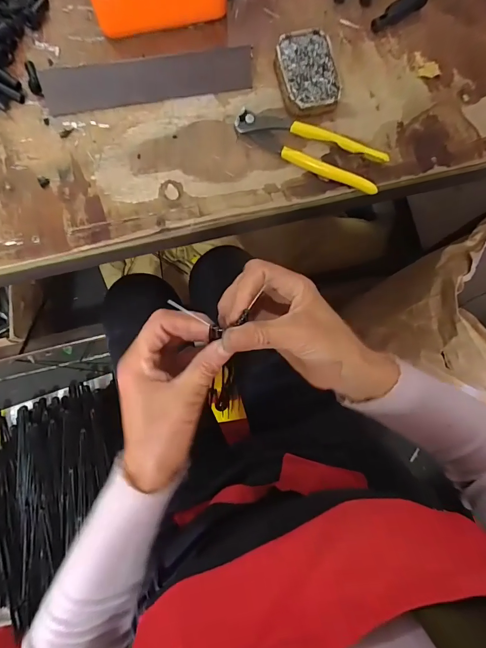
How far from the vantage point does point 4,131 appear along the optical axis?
14.48 inches

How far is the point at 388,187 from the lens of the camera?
38.0 cm

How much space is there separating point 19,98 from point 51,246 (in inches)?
6.55

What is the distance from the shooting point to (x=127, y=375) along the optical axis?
255 millimetres

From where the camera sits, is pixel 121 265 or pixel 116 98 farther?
pixel 121 265

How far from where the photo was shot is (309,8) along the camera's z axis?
402 millimetres

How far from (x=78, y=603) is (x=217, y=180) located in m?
0.404

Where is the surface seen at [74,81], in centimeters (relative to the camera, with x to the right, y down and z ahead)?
(-17.5, -25.2, 36.1)

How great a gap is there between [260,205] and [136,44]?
0.231 m

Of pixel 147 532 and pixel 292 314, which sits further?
pixel 147 532

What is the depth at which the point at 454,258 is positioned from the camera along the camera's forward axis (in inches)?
21.34

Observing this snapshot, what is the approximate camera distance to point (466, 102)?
39.4 centimetres

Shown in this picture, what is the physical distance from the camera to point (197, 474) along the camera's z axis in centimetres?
47.8

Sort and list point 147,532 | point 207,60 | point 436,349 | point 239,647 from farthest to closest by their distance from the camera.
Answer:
point 436,349 > point 207,60 > point 147,532 > point 239,647

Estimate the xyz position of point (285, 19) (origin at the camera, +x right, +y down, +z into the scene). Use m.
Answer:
(0.048, -0.346, 0.395)

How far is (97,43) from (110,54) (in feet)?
0.066

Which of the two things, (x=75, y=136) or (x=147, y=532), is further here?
(x=75, y=136)

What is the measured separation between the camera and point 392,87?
39.4 cm

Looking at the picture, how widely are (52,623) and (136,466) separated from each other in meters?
0.160

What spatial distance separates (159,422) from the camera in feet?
0.808

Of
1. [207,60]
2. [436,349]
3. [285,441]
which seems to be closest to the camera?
[207,60]

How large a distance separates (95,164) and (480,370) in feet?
1.878

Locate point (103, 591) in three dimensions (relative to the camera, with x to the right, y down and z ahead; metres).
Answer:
(-0.114, 0.219, 0.285)
